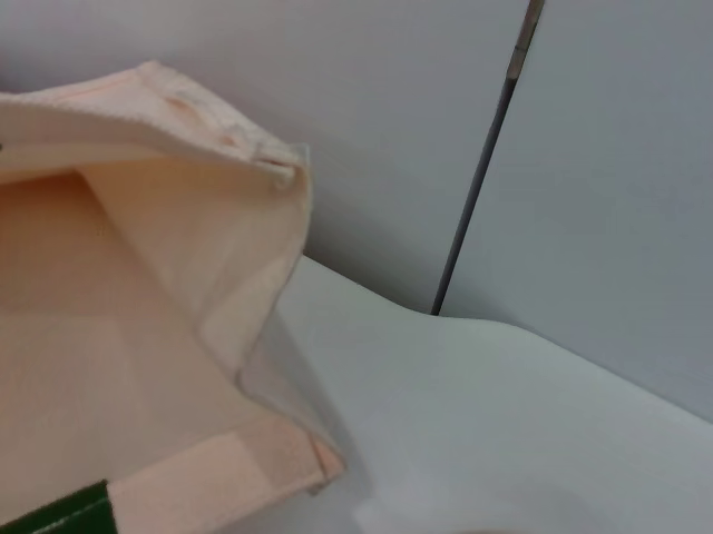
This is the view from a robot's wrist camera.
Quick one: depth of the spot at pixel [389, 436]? That's 0.268 m.
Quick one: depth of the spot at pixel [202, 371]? That's 0.279 m.
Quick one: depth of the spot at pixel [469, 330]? That's 0.316 m.
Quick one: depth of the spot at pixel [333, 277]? That's 0.330 m.
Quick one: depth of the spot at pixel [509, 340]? That's 0.315 m.
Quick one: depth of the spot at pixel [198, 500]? That's 0.238 m.
